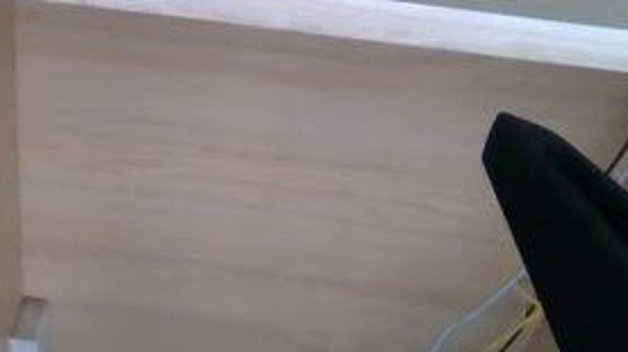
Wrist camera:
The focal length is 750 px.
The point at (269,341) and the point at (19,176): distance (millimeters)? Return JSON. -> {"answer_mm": 468}
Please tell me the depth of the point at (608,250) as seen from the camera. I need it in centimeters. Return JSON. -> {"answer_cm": 10.6}
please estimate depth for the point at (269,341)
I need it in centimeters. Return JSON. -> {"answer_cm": 113.7}
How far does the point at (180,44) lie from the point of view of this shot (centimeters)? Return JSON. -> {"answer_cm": 81.8}
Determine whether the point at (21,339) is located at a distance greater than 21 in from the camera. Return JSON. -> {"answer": true}
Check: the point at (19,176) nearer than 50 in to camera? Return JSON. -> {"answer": true}
